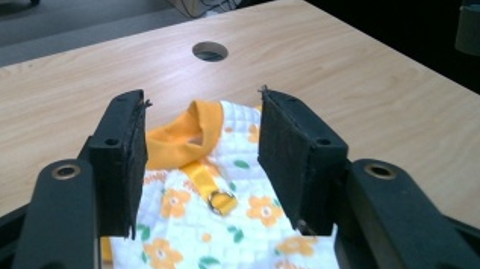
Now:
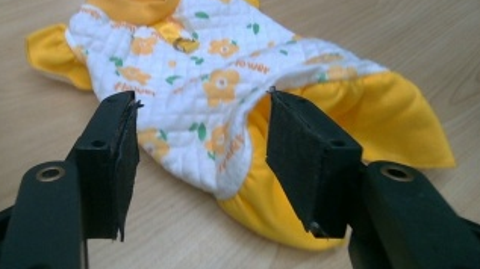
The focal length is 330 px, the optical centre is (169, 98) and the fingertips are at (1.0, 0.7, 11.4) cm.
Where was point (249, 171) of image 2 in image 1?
out of view
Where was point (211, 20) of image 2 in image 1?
[251, 170]
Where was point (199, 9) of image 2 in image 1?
[238, 157]
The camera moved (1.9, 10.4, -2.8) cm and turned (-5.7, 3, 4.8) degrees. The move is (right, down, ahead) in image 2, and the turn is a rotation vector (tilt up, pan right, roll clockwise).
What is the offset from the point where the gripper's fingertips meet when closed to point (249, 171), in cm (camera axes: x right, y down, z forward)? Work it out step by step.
Same point in image 1: out of view, so can't triangulate
Depth by eye: about 19.1 cm
Right of the camera = (x - centre x) * depth / focal length = (249 - 169) * 19.1 / 330 = 4.6 cm
Down from the camera = (y - centre y) * depth / focal length = (171 - 98) * 19.1 / 330 = 4.2 cm
Offset = (right, down, depth) - fingertips = (4.6, 4.2, 19.1) - (1.0, 0.7, 11.4) = (3.6, 3.5, 7.7) cm
Between the fingers? no
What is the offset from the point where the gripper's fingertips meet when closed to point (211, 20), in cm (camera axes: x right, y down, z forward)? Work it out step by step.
Same point in image 1: (251, 170)
Lens distortion: small
With the camera's turn undone = (251, 170) rotated by (5.7, -3, -4.8) degrees = (236, 129)
Disparity in y = 129 - 20 = 109 px
Pixels from centre = 129 - 98 = 31 px
Depth = (focal length * move down - pixels from centre * move ahead) / disparity = (330 * 10.4 - 31 * (-2.8)) / 109 = (3432 - (-86.8)) / 109 = 3518.8 / 109 = 32.3 cm
Right of the camera = (x - centre x) * depth / focal length = (211 - 169) * 32.3 / 330 = 4.1 cm
Down from the camera = (y - centre y) * depth / focal length = (20 - 98) * 32.3 / 330 = -7.6 cm
Offset = (right, down, depth) - fingertips = (4.1, -7.6, 32.3) - (1.0, 0.7, 11.4) = (3.1, -8.3, 20.9) cm
Between the fingers? no
